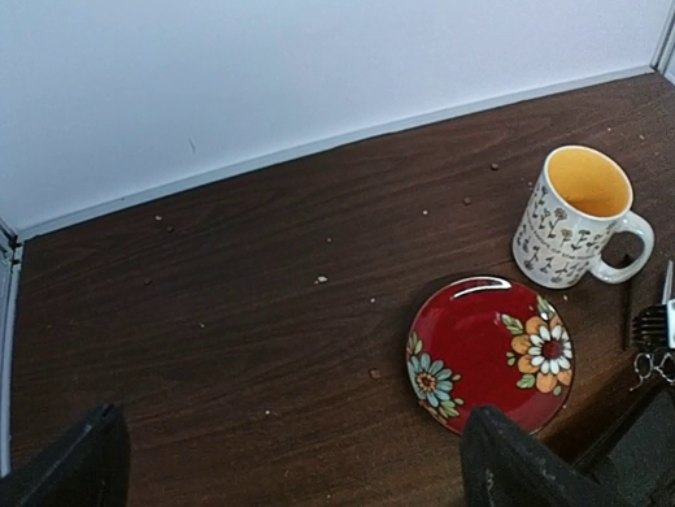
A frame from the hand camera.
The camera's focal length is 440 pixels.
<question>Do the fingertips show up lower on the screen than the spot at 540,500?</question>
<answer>no</answer>
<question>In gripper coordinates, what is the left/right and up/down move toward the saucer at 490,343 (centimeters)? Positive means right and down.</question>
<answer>(+17.6, +17.1)</answer>
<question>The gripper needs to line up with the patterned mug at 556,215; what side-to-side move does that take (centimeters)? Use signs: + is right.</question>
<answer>+21.9</answer>
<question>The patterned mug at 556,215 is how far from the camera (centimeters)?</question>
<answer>32.1</answer>
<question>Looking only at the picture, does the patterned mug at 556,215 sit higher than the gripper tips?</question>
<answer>yes</answer>
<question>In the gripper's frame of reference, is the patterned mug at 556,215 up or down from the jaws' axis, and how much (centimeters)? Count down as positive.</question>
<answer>+5.1</answer>
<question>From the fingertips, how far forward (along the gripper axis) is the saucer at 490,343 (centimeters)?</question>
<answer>21.2</answer>
